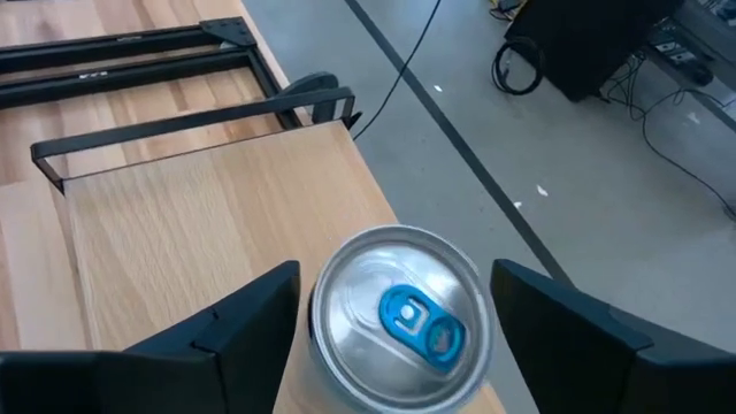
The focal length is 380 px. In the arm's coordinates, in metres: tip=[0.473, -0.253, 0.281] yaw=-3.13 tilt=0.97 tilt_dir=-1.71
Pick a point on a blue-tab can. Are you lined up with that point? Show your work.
Blue-tab can: pixel (403, 331)
Going straight down, the gripper lands at: (400, 272)
Offset right in the picture ~ 0.000 m
Offset up in the picture ~ -0.017 m
Picture right, in the arm's axes = (cos(yaw), sin(yaw)) = (cos(-3.13), sin(-3.13)) = (-1.000, -0.012)
Picture up, in the arm's axes = (-sin(yaw), cos(yaw)) = (0.012, -1.000)
Move = offset right * picture right + offset up * picture up = 0.000 * (-1.000, -0.012) + (-0.017) * (0.012, -1.000) = (0.000, 0.017) m
New position = tip + move = (0.473, -0.253) + (0.000, 0.017) = (0.473, -0.236) m
Length of the move = sqrt(0.000**2 + 0.017**2) = 0.017 m
Lined up (within 0.02 m)? 0.017 < 0.02, so yes
